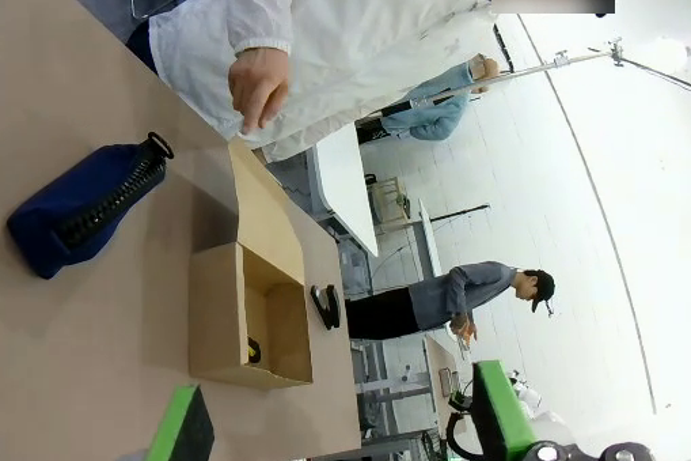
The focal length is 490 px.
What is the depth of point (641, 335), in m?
3.610
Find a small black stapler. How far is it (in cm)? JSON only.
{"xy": [325, 308], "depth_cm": 118.2}
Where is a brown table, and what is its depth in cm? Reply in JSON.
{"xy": [7, 359], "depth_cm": 37.5}
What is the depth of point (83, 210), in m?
0.407
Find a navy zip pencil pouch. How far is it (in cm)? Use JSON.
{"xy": [80, 211], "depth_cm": 40.7}
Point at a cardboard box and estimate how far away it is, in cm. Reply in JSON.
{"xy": [216, 313], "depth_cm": 65.9}
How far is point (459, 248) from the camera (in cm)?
457.1
